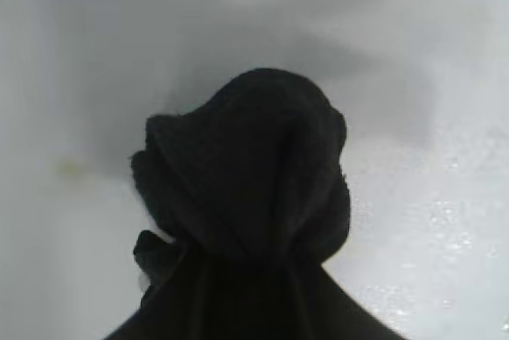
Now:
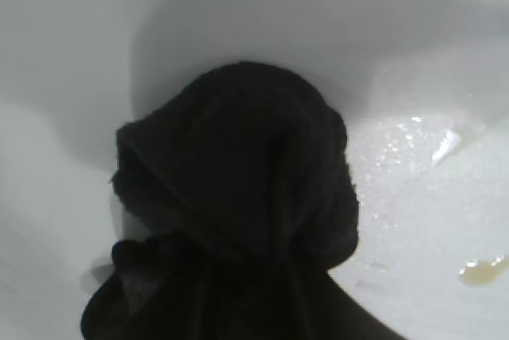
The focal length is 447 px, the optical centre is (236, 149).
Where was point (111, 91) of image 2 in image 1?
[45, 270]
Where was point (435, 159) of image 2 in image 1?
hidden
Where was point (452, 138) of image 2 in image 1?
hidden
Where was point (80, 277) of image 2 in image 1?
out of view
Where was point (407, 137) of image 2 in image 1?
hidden
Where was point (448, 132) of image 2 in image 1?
hidden
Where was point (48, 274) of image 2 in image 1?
out of view
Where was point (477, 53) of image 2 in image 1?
hidden
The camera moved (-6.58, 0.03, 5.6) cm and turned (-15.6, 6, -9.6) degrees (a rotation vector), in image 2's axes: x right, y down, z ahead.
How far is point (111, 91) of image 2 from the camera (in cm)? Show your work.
Match in image 1: (45, 270)
Lens distortion: small
With the camera's turn undone = (45, 270) rotated by (15.6, -6, 9.6) degrees = (-15, 111)
Parallax in x = -15 − 111 = -126 px
Pixels from centre = -15 − 236 = -251 px
Depth = (focal length × move right − pixels from centre × move ahead) / parallax = (447 × (-6.58) − (-251) × 5.6) / (-126) = (-2941.26 − (-1405.6)) / (-126) = -1535.66 / (-126) = 12.2 cm
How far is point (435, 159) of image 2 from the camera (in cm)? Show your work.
Match in image 1: hidden, so can't triangulate
Depth ≈ 12.3 cm
